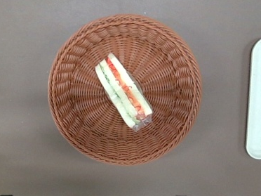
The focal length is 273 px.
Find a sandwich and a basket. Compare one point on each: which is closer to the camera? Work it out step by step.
Sandwich: at (124, 92), depth ≈ 47.8 cm
Basket: at (73, 117), depth ≈ 56.6 cm
Comparison: 47.8 < 56.6
Closer to the camera: sandwich
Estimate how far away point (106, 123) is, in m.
0.578
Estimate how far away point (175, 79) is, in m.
0.554
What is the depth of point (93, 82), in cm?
55.2
